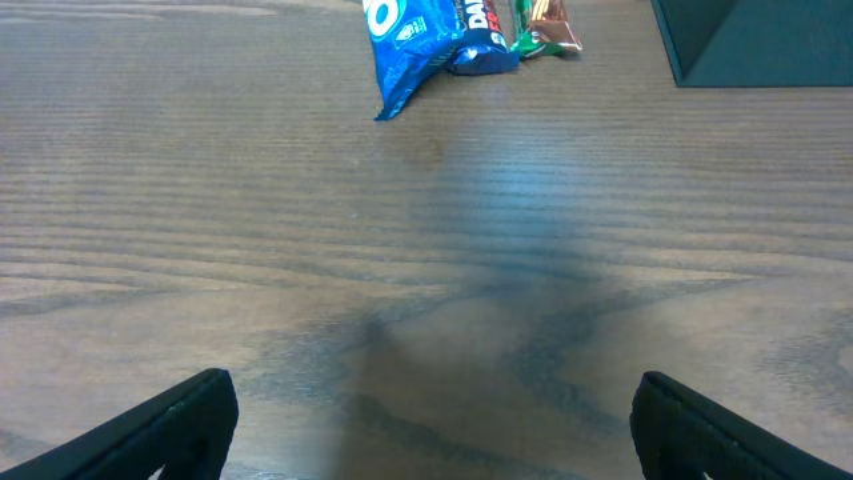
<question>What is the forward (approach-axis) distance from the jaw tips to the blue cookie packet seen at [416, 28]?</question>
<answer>5.8 in</answer>
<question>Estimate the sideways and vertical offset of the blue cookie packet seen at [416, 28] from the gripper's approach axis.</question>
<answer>0.2 in left, 2.9 in up</answer>
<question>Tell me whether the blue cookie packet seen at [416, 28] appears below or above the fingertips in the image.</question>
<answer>above</answer>
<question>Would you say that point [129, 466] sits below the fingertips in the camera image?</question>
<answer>yes</answer>
